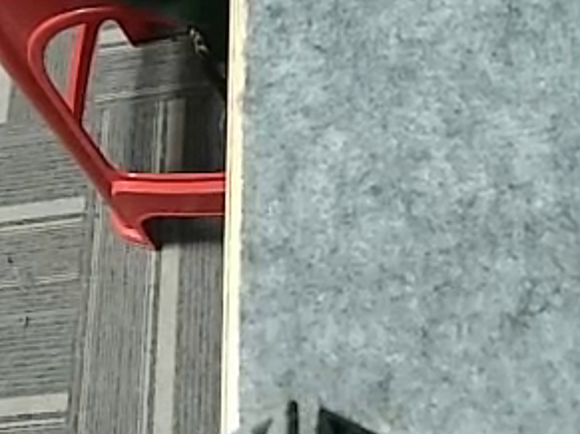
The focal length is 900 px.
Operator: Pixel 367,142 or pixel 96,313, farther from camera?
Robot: pixel 96,313
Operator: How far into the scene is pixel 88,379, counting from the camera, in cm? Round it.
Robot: 125 centimeters
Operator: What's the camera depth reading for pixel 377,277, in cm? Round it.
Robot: 18 centimeters
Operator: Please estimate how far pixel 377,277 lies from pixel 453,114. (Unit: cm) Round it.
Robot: 4 centimeters
